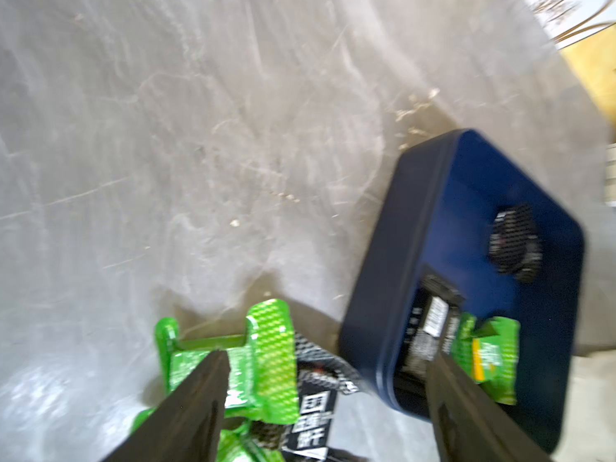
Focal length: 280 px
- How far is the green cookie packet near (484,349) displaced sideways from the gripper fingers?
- My estimate is 14.0 centimeters right.
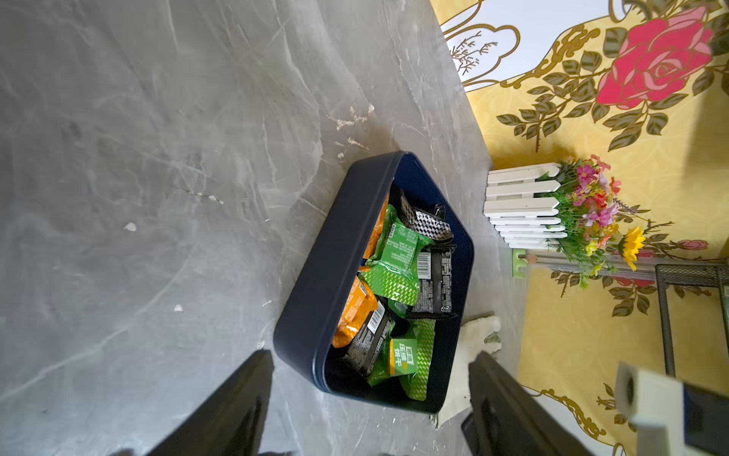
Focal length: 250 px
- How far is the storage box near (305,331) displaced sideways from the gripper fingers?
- My estimate is 4.0 centimeters left.
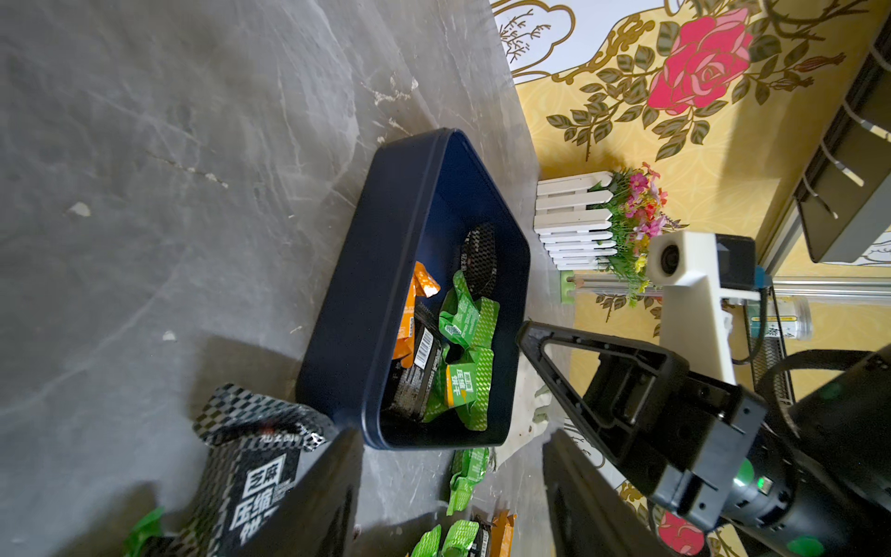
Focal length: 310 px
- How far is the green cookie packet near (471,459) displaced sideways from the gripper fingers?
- My estimate is 2.4 centimeters right.
